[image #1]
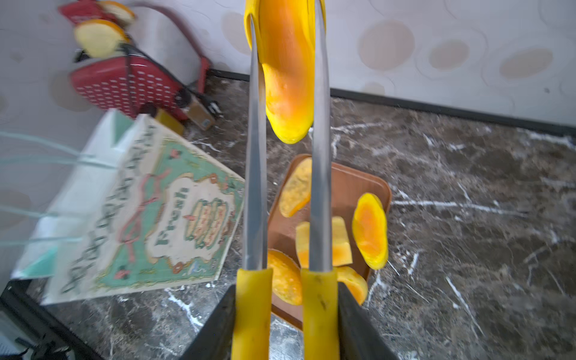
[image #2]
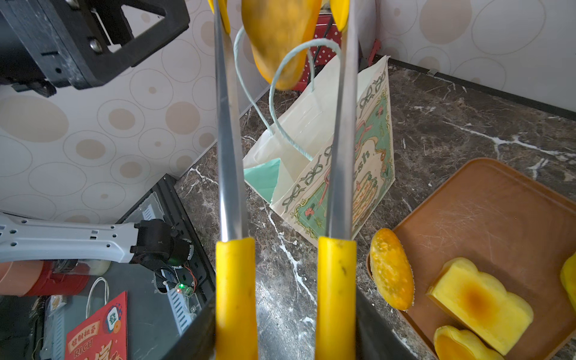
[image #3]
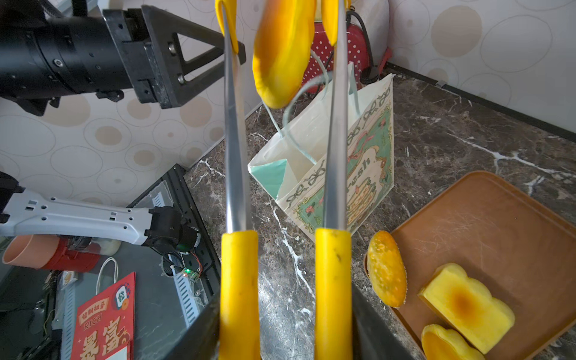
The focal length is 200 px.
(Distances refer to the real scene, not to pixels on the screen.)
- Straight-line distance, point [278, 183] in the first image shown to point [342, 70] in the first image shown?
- 299 mm
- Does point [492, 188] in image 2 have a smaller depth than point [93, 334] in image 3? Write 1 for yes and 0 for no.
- 1
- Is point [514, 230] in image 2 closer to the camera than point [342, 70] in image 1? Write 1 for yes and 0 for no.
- 1
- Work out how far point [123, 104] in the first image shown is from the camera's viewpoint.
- 511 mm
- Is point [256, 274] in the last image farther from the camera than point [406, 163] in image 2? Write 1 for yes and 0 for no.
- 0
